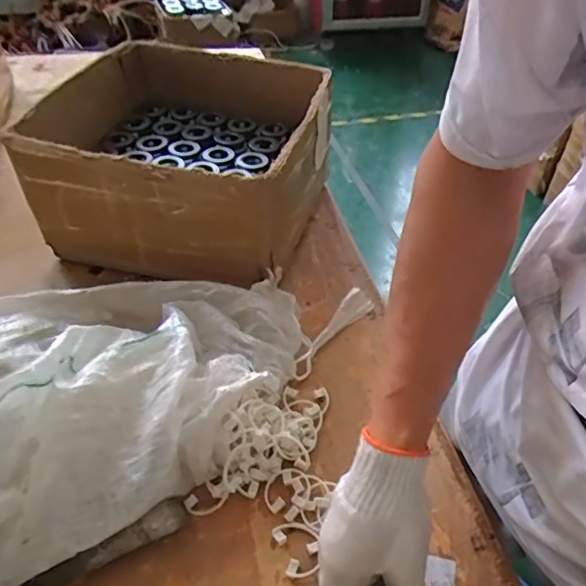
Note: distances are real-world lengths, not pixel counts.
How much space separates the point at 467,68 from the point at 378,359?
1.161 ft

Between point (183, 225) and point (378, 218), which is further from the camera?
point (378, 218)

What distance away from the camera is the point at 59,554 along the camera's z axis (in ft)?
1.35

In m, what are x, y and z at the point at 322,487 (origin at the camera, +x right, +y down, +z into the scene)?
(0.029, 0.185, 0.483)

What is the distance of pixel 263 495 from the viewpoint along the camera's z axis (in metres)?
0.49

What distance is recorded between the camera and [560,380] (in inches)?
12.66

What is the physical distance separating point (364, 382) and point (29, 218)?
1.806 ft

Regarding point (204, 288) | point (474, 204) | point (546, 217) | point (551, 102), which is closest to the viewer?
point (551, 102)

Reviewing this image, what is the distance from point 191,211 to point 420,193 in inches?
12.48

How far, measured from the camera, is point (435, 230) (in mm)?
359

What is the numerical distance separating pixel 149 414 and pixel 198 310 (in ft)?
0.52

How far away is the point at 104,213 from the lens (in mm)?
650

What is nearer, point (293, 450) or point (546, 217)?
point (546, 217)

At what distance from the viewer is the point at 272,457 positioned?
49.8 cm

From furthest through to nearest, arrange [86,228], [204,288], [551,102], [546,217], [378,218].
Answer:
[378,218] → [86,228] → [204,288] → [546,217] → [551,102]

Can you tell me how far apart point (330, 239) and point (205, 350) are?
0.29m

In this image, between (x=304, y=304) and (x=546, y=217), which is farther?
(x=304, y=304)

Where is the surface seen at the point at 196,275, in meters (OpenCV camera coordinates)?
(-0.118, -0.021, 0.679)

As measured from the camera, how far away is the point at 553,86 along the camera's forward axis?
11.16 inches

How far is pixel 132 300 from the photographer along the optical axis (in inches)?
24.20

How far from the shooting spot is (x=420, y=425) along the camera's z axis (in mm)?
354

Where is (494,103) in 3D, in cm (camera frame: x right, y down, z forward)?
(11.4, -10.6, 29.5)

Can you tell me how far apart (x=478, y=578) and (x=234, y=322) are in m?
0.34
